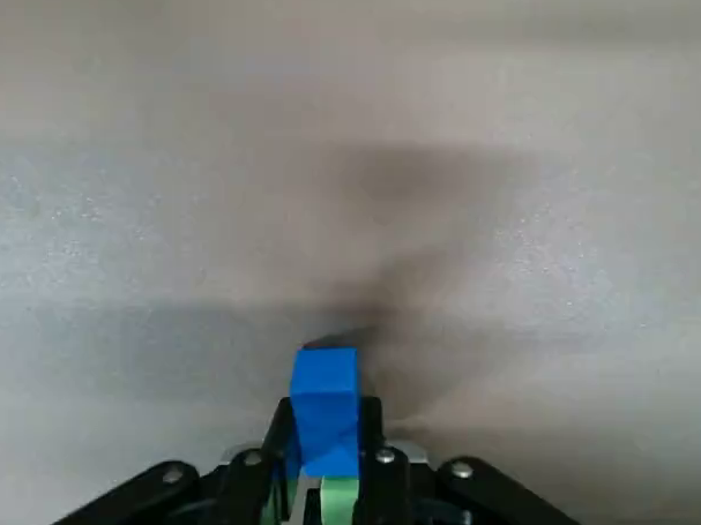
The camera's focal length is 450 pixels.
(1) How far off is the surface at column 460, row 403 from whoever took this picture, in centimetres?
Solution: The surface at column 460, row 403 appears at a camera distance of 15.1 centimetres.
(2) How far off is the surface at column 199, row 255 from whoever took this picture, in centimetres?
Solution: The surface at column 199, row 255 appears at a camera distance of 13.2 centimetres.
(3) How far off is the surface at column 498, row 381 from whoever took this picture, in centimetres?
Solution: The surface at column 498, row 381 appears at a camera distance of 14.6 centimetres.
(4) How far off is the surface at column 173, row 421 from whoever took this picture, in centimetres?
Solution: The surface at column 173, row 421 appears at a camera distance of 16.2 centimetres.
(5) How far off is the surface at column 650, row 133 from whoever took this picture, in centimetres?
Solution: The surface at column 650, row 133 appears at a camera distance of 10.8 centimetres.
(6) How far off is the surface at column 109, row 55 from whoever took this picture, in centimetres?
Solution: The surface at column 109, row 55 appears at a camera distance of 10.9 centimetres.
